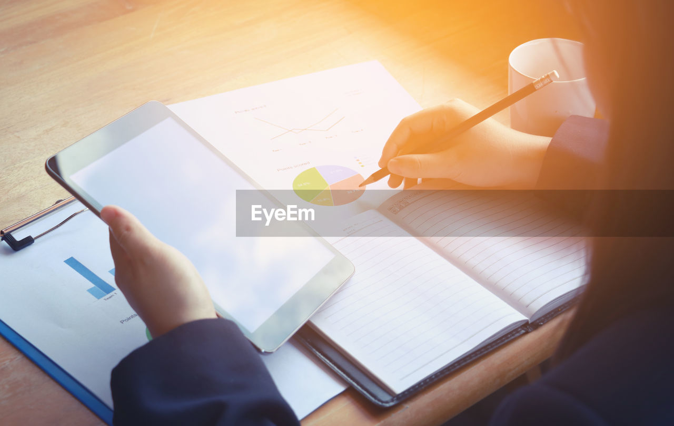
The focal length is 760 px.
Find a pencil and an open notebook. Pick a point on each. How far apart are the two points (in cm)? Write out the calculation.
Pencil: pixel (473, 120), depth ~ 60.8 cm
Open notebook: pixel (442, 286), depth ~ 53.0 cm
Gap across the image ~ 13.1 cm
Depth gap = 60.8 - 53.0 = 7.8 cm
Distance = sqrt(gap across the image**2 + depth gap**2) = sqrt(13.1**2 + 7.8**2) = 15.2 cm
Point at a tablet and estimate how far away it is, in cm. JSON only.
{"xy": [201, 220], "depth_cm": 52.8}
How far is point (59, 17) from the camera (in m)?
0.829
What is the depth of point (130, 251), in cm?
48.5
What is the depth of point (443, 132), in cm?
63.0
